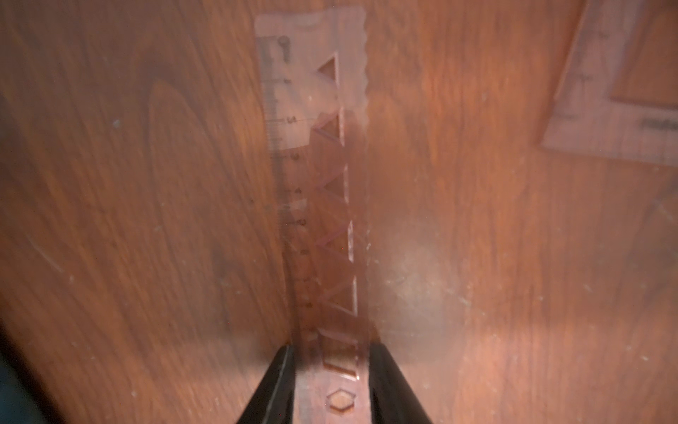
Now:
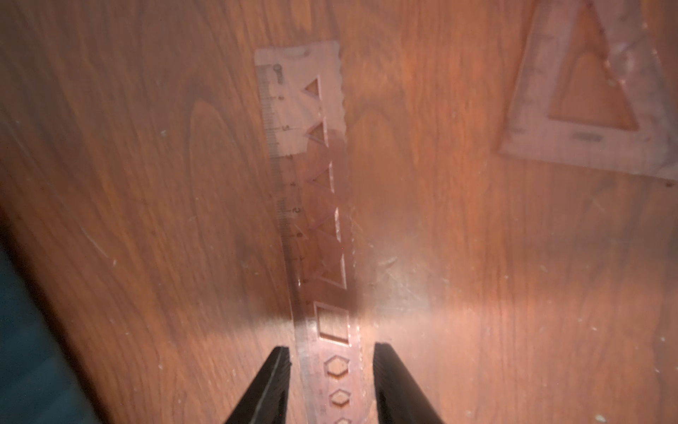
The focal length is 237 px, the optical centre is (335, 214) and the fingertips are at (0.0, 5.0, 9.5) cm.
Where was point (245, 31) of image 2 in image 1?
out of view
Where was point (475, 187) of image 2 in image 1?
[507, 189]
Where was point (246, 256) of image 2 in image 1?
[225, 272]
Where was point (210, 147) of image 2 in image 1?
[176, 142]
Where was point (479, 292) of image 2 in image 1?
[506, 315]
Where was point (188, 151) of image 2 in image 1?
[148, 146]
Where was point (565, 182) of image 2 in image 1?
[624, 183]
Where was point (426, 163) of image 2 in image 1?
[446, 160]
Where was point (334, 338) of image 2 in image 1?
[339, 369]
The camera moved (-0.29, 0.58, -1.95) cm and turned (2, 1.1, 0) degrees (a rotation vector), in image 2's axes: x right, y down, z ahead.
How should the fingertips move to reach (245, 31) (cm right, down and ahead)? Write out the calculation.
Match in image 1: out of view, so can't triangulate
Estimated depth ≈ 8.8 cm
Right of the camera ≈ -3.3 cm
Down from the camera ≈ -6.4 cm
Offset = (right, down, depth) - fingertips = (-3.3, -6.4, 8.8) - (0.0, 5.0, 9.5) = (-3.3, -11.4, -0.7) cm
Is that point where the fingertips would close? no
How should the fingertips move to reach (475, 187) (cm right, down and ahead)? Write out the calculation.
Match in image 1: (507, 189)
Lens distortion: small
With the camera's turn undone = (507, 189) rotated by (-2, -1.1, 0) degrees = (500, 198)
Parallax in x = 500 - 475 = 25 px
Pixels from centre = 500 - 335 = 165 px
Depth = (focal length * move right - pixels from centre * move ahead) / parallax = (237 * (-0.29) - 165 * (-1.95)) / 25 = (-68.73 - (-321.75)) / 25 = 253.02 / 25 = 10.1 cm
Right of the camera = (x - centre x) * depth / focal length = (475 - 335) * 10.1 / 237 = 6.0 cm
Down from the camera = (y - centre y) * depth / focal length = (187 - 214) * 10.1 / 237 = -1.2 cm
Offset = (right, down, depth) - fingertips = (6.0, -1.2, 10.1) - (0.0, 5.0, 9.5) = (6.0, -6.2, 0.6) cm
Is that point where the fingertips would close? no
